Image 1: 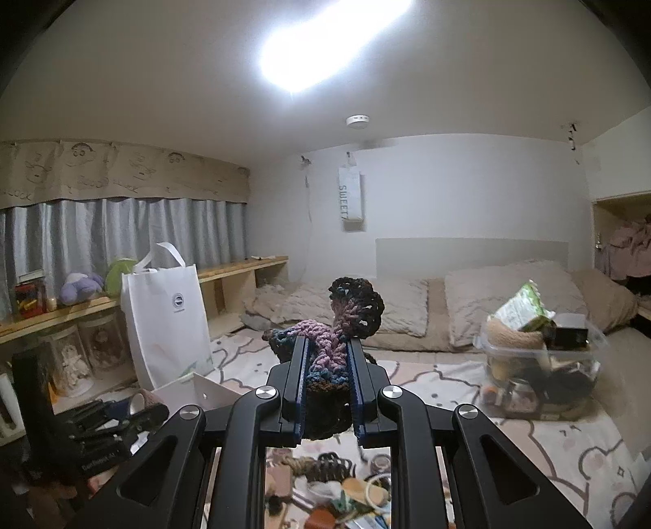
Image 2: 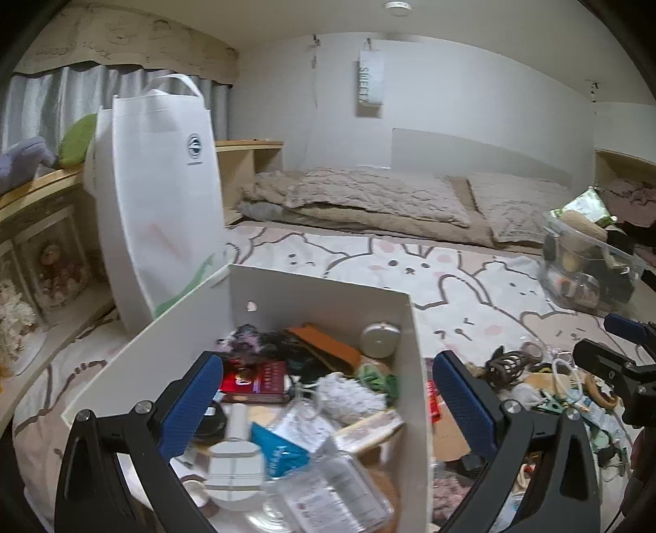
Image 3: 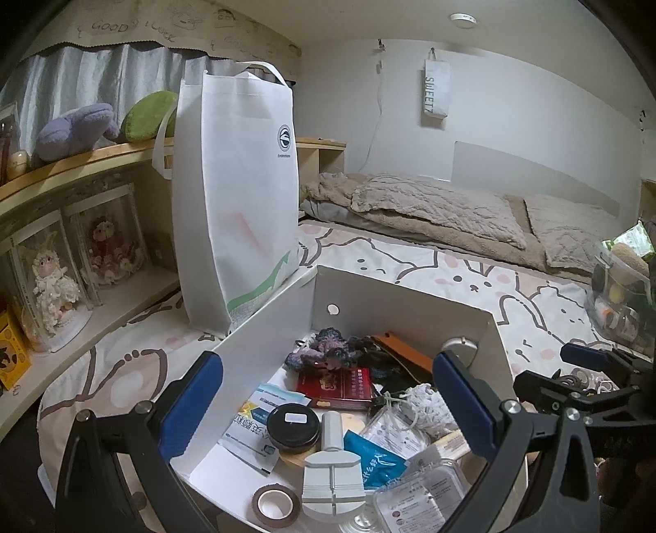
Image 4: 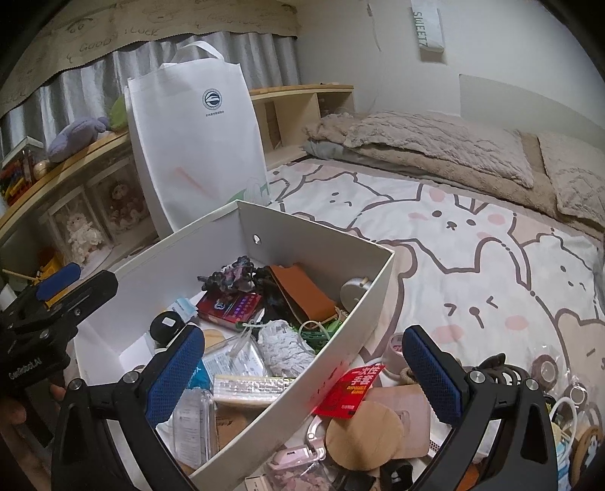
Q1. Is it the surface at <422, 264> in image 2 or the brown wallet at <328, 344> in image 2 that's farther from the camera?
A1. the surface at <422, 264> in image 2

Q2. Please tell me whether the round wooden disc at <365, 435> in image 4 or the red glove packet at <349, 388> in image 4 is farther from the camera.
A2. the red glove packet

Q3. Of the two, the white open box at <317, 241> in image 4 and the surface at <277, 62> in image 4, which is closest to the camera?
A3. the white open box at <317, 241> in image 4

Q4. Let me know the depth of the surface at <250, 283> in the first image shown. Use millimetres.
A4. 1271 millimeters

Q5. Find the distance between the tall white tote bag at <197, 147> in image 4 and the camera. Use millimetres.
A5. 349 millimeters

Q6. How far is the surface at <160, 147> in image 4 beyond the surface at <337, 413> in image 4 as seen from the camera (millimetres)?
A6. 137 millimeters

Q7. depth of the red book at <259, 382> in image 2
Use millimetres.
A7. 276 millimeters

